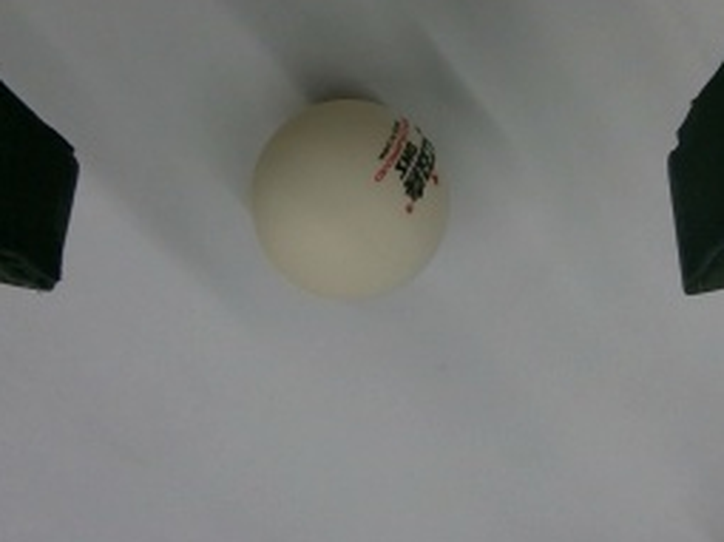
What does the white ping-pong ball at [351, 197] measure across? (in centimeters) 3.6 cm
